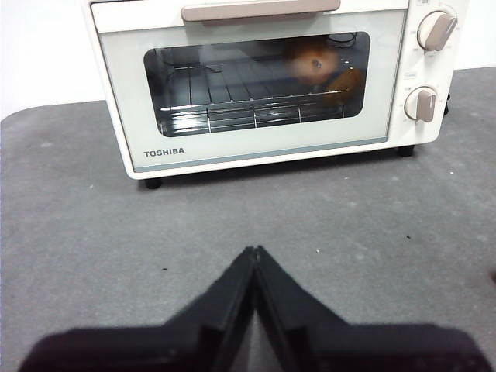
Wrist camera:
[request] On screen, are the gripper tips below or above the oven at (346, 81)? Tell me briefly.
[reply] The gripper tips appear below the oven at (346, 81) in the photo.
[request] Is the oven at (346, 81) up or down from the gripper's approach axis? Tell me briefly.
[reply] Shift up.
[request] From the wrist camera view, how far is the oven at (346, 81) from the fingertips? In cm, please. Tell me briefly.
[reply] 29.5 centimetres, roughly.
